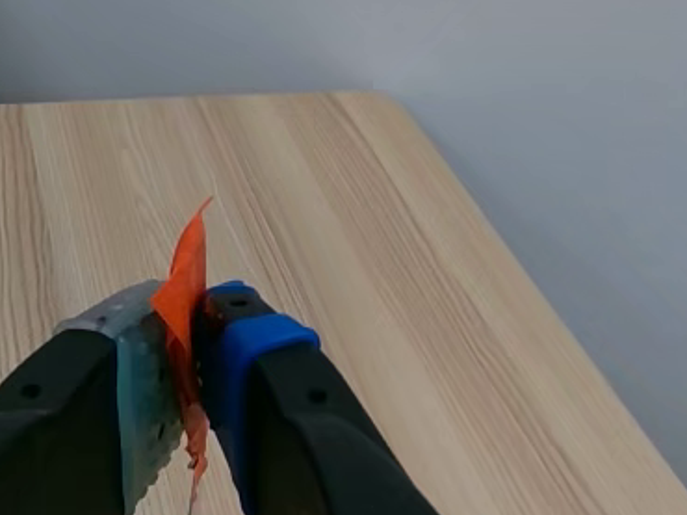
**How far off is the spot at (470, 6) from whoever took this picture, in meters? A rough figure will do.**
0.74 meters

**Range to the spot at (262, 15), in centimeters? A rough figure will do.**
78 centimeters

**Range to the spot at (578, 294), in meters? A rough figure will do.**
0.93 meters

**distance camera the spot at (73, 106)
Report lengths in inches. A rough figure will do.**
26 inches

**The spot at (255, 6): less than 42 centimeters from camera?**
no

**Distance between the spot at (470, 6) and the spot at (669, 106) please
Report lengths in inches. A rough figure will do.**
9 inches

